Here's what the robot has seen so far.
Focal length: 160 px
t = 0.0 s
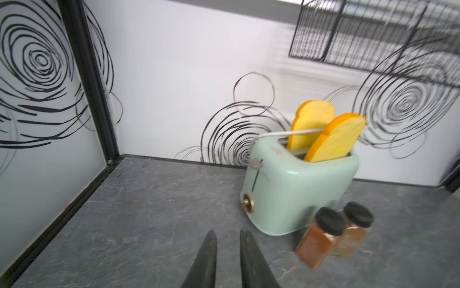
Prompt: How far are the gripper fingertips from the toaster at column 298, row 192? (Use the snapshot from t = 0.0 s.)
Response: 210 mm

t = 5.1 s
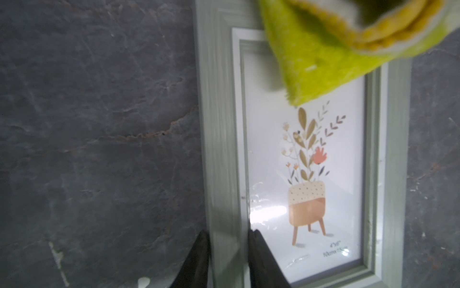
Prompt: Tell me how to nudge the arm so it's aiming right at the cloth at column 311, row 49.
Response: 39 mm to the right and 91 mm up

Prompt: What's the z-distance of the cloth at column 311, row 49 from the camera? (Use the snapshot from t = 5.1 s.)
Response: 75 mm

